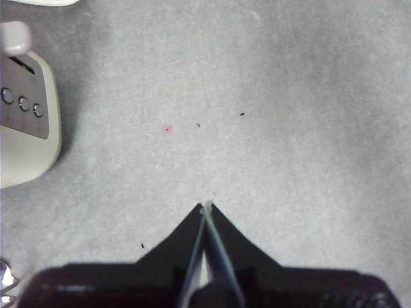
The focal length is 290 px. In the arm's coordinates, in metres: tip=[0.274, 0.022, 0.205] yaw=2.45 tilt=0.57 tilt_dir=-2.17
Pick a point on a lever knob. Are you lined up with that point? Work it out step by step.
Lever knob: pixel (16, 38)
Going straight down, the gripper lands at: (219, 209)
Error right in the image ≈ -0.157 m
Error up in the image ≈ 0.131 m
Image right, in the arm's axes = (cos(yaw), sin(yaw)) = (cos(2.45), sin(2.45)) = (-0.770, 0.638)
Image up, in the arm's axes = (-sin(yaw), cos(yaw)) = (-0.638, -0.770)
Move = error right · image right + error up · image up = -0.157 · (-0.770, 0.638) + 0.131 · (-0.638, -0.770) = (0.037, -0.201) m
Target = tip + move = (0.274, 0.022) + (0.037, -0.201) = (0.311, -0.179) m
Distance to move = √(0.037² + (-0.201)²) = 0.204 m
Lined up (within 0.02 m)? 0.204 ≥ 0.02, so no
